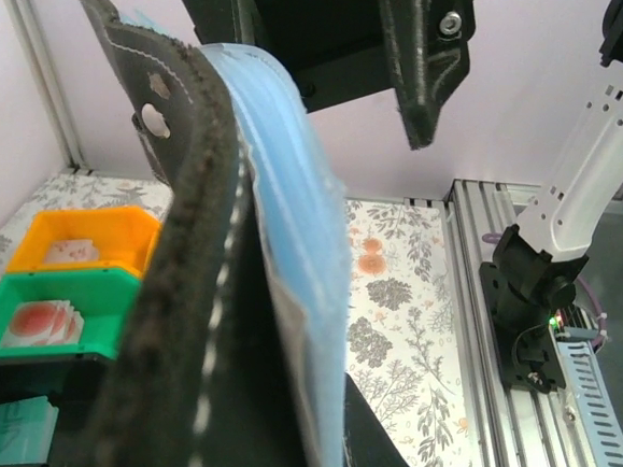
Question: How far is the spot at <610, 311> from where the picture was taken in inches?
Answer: Roughly 24.8 inches.

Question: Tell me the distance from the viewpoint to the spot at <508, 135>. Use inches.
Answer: It's roughly 30.8 inches from the lens.

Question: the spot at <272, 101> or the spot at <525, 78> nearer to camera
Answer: The closer one is the spot at <272, 101>.

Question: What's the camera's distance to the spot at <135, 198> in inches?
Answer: Around 31.3 inches.

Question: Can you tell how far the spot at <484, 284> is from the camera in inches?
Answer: Looks like 25.8 inches.

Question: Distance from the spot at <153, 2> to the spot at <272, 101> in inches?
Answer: Close to 29.6 inches.

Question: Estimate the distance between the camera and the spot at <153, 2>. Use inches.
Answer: It's roughly 27.5 inches from the lens.

